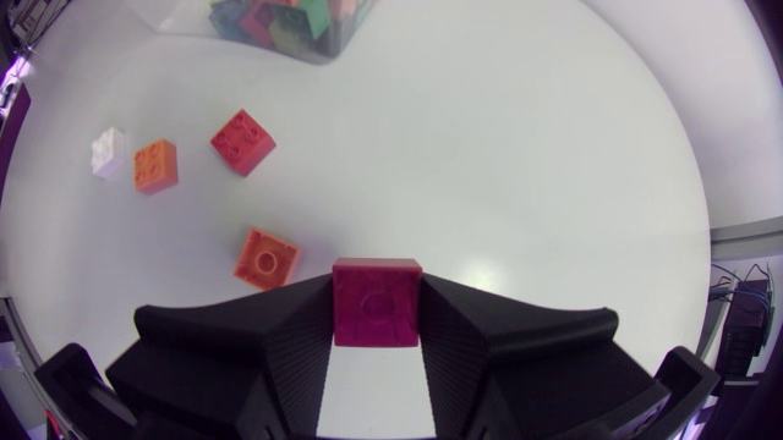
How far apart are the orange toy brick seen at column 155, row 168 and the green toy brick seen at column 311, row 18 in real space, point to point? Roughly 14.4 centimeters.
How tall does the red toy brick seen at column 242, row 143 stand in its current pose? Roughly 2.2 centimeters.
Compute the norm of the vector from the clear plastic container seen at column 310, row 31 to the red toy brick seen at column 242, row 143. Roughly 8.4 centimeters.
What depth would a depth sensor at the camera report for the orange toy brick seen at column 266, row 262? Roughly 14.8 centimeters.
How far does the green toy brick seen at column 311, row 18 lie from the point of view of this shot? Roughly 13.7 centimeters.
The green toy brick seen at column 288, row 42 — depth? Roughly 16.9 centimeters.
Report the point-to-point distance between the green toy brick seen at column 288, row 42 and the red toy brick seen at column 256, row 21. Roughly 3.0 centimeters.
